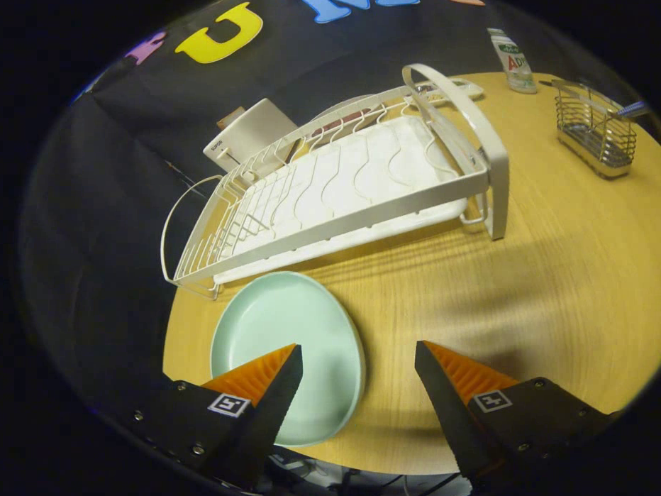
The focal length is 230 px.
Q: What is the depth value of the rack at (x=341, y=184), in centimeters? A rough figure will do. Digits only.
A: 29
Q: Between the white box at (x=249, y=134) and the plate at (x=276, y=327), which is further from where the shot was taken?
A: white box
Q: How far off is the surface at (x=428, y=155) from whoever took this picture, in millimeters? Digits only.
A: 228
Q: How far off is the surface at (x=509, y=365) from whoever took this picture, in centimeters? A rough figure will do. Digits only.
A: 10
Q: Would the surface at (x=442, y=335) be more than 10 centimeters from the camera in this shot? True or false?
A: True.
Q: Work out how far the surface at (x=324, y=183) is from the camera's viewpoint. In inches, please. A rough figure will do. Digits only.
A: 12
